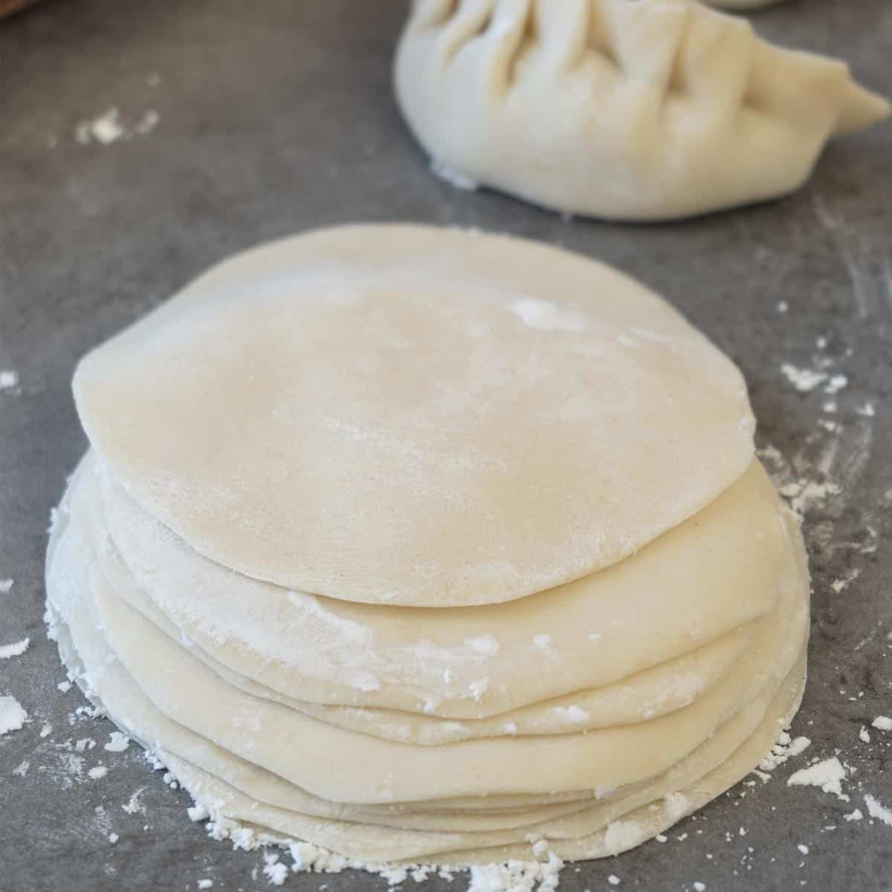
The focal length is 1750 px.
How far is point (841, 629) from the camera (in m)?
0.237
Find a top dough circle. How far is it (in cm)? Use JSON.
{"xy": [416, 418], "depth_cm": 22.7}
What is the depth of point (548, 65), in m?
0.286
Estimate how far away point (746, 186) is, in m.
0.297
